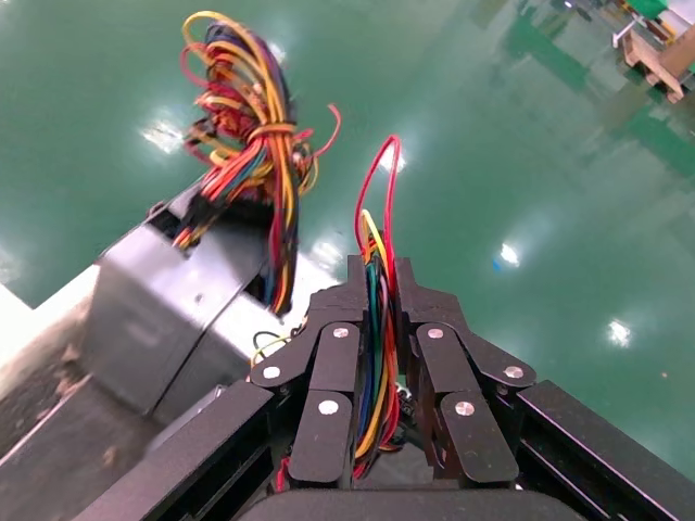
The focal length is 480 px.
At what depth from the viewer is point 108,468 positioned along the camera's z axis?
0.329 meters

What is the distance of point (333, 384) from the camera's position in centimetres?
9.6

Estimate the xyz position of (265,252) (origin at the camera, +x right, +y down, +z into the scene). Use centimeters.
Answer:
(-5.3, -0.5, 30.9)

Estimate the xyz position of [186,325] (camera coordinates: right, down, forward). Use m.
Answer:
(-0.092, 0.037, 0.270)

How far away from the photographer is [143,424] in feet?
1.151

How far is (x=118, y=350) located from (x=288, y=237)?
13.8 centimetres

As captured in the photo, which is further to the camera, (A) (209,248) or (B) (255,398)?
(A) (209,248)

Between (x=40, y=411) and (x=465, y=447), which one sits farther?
(x=40, y=411)

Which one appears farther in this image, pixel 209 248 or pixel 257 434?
pixel 209 248

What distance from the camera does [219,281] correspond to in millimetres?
286

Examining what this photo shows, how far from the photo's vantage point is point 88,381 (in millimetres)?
352

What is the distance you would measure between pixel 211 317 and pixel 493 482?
224 millimetres

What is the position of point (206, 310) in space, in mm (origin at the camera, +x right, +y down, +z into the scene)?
(-81, 29, 273)

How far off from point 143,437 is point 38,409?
0.074m

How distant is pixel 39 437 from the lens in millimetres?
322

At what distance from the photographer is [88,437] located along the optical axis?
33.3 centimetres

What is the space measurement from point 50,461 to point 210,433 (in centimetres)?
31.2

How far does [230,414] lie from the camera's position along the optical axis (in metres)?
0.088

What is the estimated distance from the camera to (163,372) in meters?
0.309

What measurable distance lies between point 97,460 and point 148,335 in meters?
0.115

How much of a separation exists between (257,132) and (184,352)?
0.139 meters
